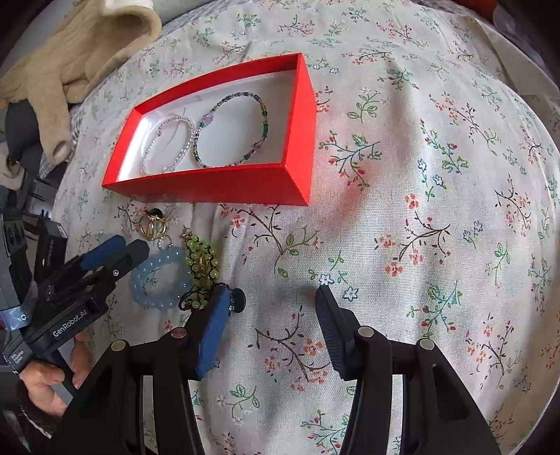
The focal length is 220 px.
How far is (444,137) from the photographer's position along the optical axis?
12.0 centimetres

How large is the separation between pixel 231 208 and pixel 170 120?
10.8 cm

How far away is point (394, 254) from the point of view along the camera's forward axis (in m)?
0.119

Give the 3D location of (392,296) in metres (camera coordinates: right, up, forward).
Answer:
(0.073, -0.037, 0.116)

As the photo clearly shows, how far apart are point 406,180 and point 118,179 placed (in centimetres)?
24.5

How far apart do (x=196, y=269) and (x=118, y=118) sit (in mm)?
367

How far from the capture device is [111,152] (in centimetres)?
24.8

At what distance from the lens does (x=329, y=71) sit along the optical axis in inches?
6.32

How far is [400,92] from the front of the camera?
13.4 centimetres

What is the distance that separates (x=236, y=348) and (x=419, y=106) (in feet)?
0.793

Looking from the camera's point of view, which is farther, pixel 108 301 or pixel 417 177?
pixel 108 301

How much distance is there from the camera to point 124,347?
0.199 ft

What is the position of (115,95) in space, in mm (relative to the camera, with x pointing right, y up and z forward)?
(-385, 346, 329)

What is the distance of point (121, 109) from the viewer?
0.304m

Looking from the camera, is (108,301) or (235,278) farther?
(108,301)

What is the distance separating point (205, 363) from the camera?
0.228 feet

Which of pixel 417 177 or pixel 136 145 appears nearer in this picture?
pixel 417 177
